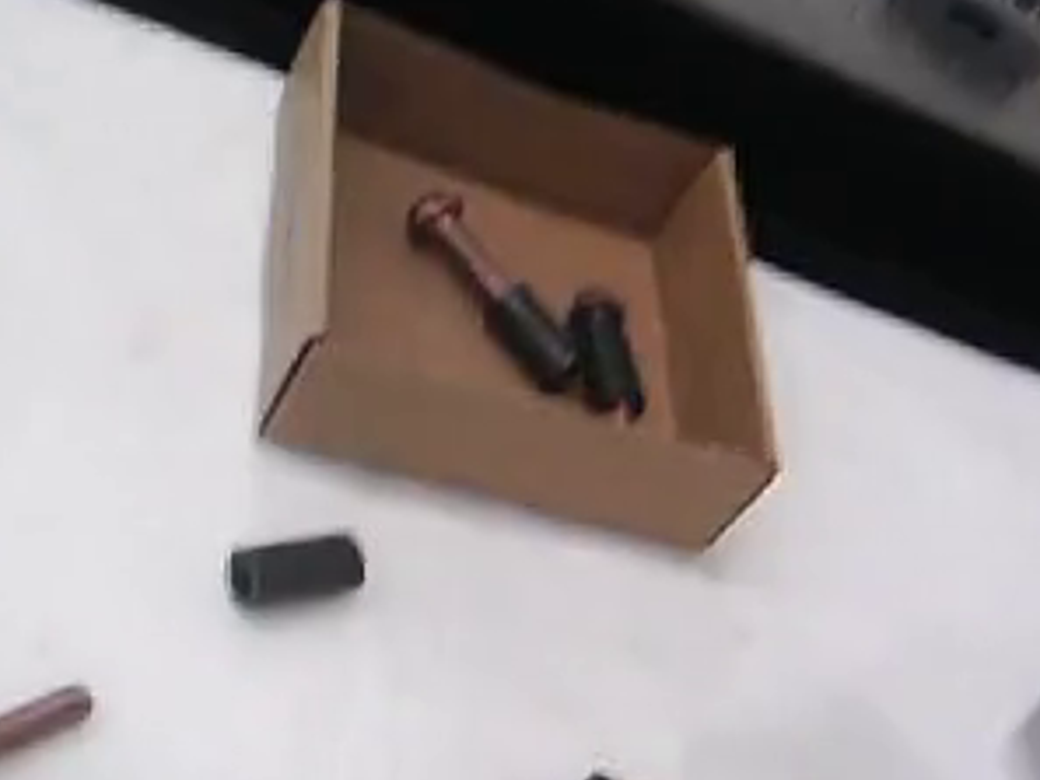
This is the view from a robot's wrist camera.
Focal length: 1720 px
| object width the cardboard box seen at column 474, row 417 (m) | 0.16 |
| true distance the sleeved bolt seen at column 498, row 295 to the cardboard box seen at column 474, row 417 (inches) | 3 |
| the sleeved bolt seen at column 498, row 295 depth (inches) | 22 |
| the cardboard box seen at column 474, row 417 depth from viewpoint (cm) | 49 |
